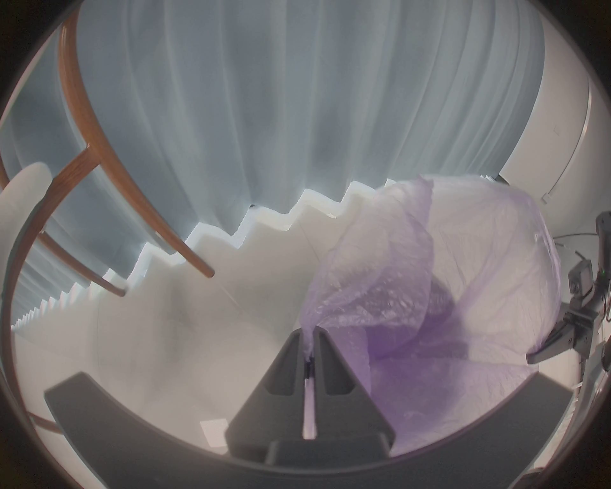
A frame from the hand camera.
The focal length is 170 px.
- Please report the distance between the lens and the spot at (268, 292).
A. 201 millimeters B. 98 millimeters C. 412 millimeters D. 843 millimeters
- C. 412 millimeters
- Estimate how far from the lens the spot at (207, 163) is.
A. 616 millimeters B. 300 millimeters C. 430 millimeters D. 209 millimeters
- B. 300 millimeters
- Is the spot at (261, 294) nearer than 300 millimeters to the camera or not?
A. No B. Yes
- A. No
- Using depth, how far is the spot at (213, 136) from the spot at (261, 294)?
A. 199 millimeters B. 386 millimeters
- B. 386 millimeters
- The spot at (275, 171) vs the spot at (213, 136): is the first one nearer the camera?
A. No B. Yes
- A. No
